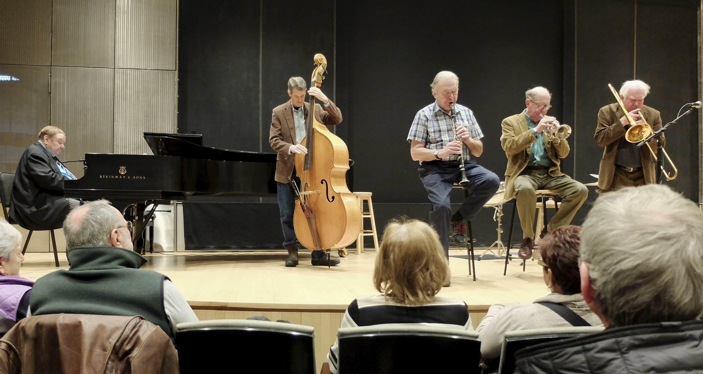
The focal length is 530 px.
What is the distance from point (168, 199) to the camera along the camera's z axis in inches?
183

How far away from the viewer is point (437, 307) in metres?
1.66

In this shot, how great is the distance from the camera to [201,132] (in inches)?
273

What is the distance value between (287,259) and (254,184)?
0.76m

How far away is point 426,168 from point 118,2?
16.3 ft

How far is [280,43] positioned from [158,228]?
112 inches

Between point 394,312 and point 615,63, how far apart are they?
7191 millimetres

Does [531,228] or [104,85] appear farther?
[104,85]

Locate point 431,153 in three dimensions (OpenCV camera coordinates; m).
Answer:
(0.58, -0.24, 3.85)

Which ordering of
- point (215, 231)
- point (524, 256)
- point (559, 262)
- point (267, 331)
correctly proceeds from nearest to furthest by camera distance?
1. point (267, 331)
2. point (559, 262)
3. point (524, 256)
4. point (215, 231)

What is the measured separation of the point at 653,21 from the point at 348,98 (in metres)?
4.50

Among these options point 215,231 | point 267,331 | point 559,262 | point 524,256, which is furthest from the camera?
point 215,231

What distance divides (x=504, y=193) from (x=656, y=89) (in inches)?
179

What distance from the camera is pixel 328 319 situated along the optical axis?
2846 millimetres

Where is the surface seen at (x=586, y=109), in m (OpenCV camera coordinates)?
(3.27, -1.08, 7.41)

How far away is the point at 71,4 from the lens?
663 cm

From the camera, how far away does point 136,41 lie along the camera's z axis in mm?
6754

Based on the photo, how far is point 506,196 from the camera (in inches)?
167

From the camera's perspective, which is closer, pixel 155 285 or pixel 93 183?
pixel 155 285

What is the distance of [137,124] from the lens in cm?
674

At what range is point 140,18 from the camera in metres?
6.75

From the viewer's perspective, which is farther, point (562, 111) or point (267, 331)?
point (562, 111)

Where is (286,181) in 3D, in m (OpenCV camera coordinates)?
(-0.56, -0.04, 4.61)
